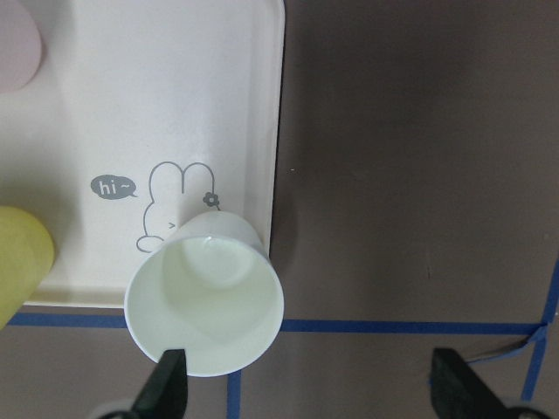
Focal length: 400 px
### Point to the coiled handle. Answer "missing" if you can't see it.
missing

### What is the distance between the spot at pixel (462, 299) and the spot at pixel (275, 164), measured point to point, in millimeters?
~174 millimetres.

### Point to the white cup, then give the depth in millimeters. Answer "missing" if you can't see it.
(205, 309), 258 millimetres

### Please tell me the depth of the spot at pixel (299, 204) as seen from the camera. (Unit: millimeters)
~277 millimetres.

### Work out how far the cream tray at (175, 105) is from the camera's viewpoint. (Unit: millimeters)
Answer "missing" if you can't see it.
~253 millimetres.

